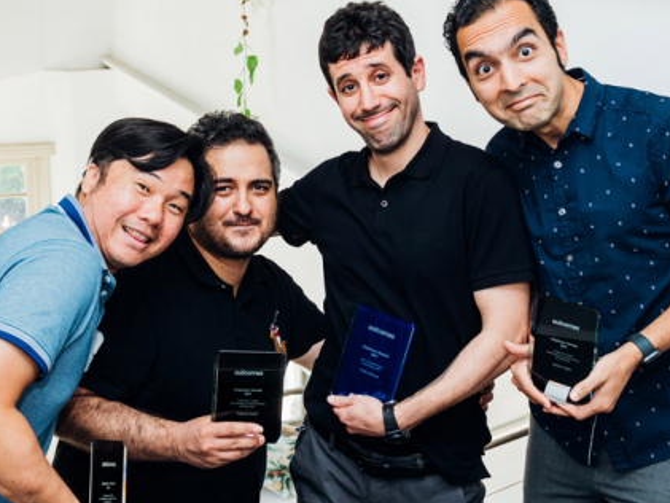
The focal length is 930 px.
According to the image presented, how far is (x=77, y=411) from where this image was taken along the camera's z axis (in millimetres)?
1871

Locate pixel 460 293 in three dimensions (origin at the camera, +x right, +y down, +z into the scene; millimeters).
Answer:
(250, 83, 1880)

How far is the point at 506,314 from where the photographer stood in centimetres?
183

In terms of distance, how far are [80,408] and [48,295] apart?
0.49 meters

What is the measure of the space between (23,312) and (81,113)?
649 centimetres

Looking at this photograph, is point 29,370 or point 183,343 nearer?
point 29,370

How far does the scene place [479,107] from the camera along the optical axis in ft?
10.7

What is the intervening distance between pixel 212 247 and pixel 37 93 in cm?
742

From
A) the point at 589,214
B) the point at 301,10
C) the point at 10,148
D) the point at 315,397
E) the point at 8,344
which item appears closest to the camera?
the point at 8,344

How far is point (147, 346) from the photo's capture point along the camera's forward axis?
1930 millimetres

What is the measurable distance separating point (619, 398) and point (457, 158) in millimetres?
561

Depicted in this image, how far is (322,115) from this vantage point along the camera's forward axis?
442cm

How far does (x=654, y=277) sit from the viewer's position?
1.73m

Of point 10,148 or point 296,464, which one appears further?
point 10,148

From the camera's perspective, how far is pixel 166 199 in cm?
180

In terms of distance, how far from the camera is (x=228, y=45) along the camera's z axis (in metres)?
5.33

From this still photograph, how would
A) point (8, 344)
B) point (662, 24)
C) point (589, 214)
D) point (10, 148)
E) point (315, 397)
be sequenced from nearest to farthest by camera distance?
point (8, 344), point (589, 214), point (315, 397), point (662, 24), point (10, 148)

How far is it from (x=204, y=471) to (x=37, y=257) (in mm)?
724

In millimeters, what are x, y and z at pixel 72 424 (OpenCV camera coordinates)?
(-524, 344, 1869)

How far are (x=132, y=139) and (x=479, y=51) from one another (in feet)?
2.27

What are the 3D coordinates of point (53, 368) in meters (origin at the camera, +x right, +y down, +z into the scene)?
(-0.48, 0.20, 1.60)

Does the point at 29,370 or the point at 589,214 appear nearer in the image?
the point at 29,370

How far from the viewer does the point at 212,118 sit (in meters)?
2.09
